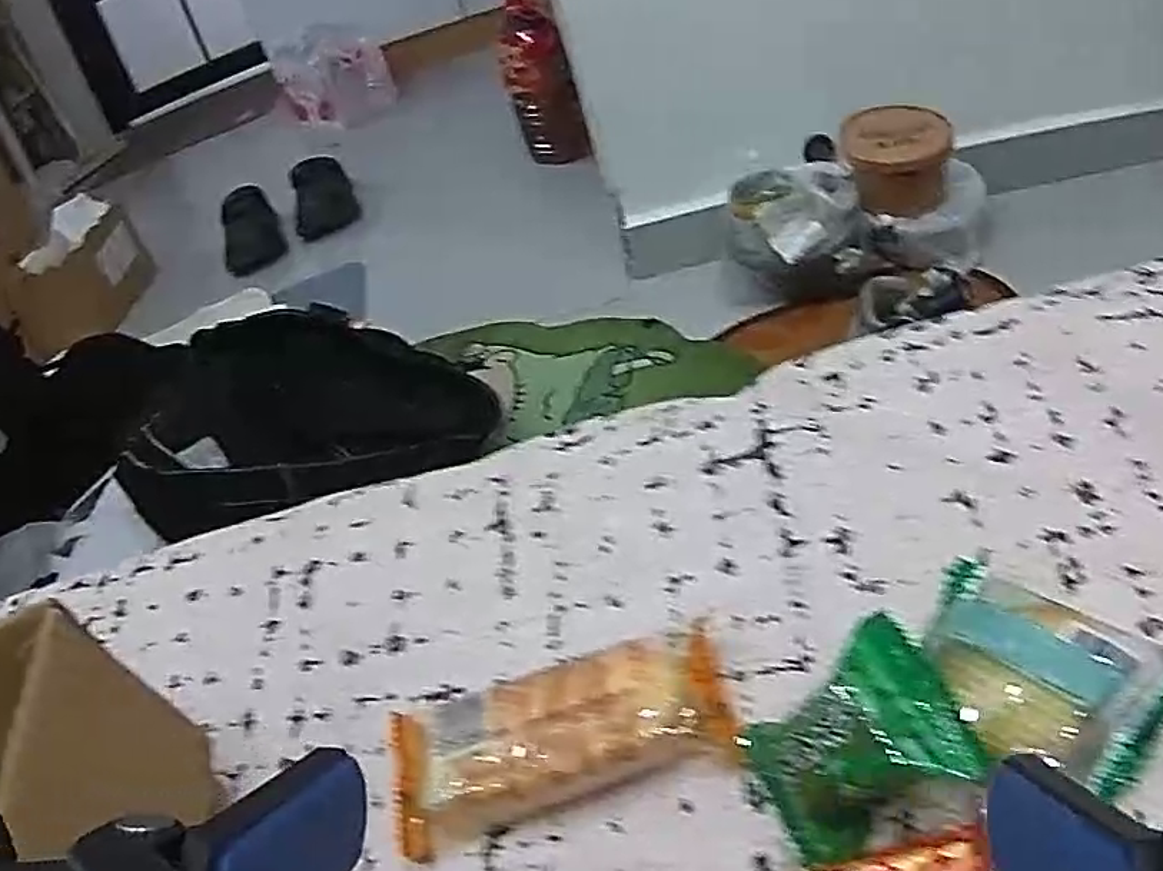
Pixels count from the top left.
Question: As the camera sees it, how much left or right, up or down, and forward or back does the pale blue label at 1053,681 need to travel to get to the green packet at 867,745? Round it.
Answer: 5 cm to the left, 1 cm down, 1 cm back

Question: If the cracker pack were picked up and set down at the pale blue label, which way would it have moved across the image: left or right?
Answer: right

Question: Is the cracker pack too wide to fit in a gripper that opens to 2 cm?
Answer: yes

